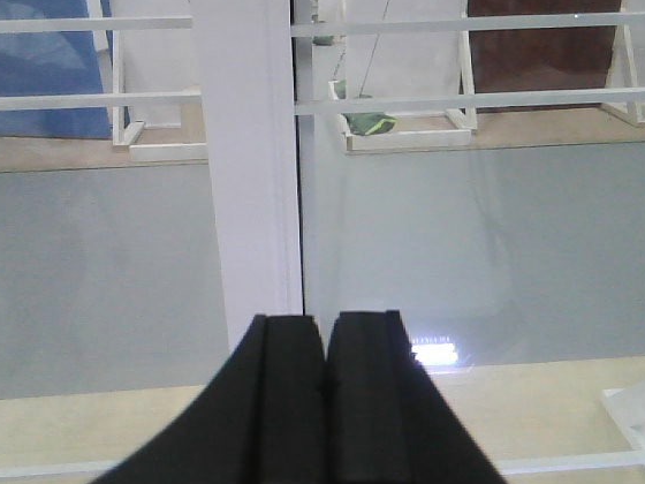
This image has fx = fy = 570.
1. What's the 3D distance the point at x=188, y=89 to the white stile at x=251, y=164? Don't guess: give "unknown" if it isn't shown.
8.5 cm
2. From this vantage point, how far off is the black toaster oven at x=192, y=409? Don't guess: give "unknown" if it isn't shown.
unknown
